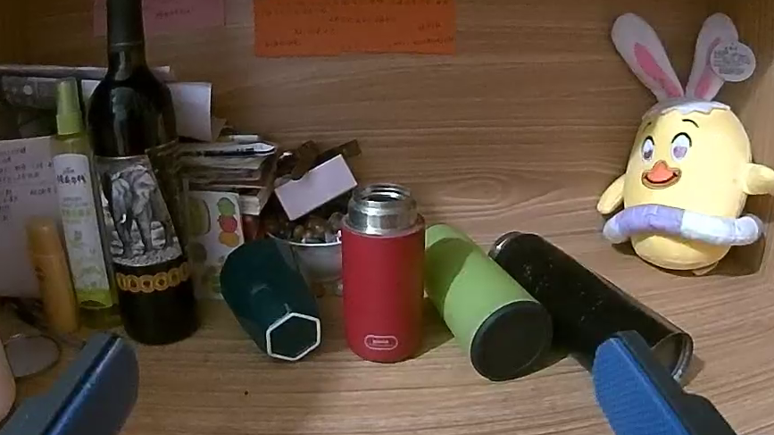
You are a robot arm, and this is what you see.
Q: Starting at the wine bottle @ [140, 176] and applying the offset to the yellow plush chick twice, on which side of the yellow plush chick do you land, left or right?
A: right
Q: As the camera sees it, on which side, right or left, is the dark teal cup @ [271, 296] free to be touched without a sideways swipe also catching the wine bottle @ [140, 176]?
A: right
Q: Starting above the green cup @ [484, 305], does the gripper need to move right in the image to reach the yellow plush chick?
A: yes
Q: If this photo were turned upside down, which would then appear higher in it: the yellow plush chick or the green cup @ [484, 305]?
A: the green cup
